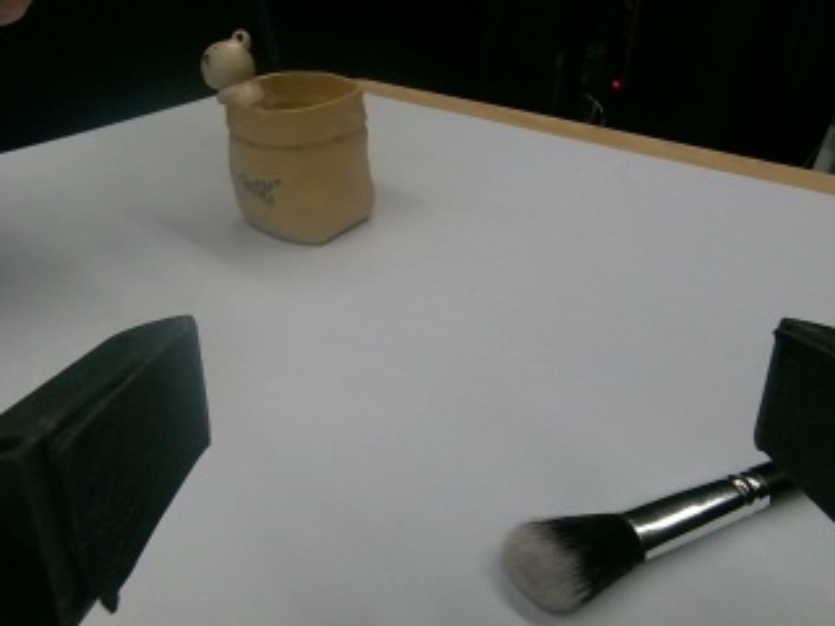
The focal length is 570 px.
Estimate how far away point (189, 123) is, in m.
0.507
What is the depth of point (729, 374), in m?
0.223
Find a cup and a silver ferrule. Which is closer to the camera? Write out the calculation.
Cup: pixel (301, 178), depth ~ 29.8 cm
Silver ferrule: pixel (674, 520), depth ~ 15.8 cm
Compare the depths: 15.8 < 29.8
Answer: silver ferrule
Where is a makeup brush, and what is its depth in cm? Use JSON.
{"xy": [570, 554], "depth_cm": 14.7}
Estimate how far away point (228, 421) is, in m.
0.215
